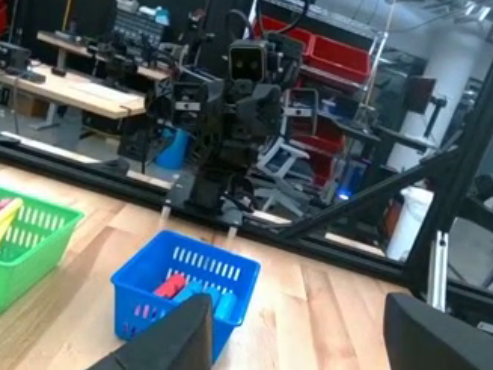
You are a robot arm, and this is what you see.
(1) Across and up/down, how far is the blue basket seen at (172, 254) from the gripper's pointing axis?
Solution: left 4.2 inches, down 5.9 inches
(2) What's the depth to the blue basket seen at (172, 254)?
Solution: 21.3 inches
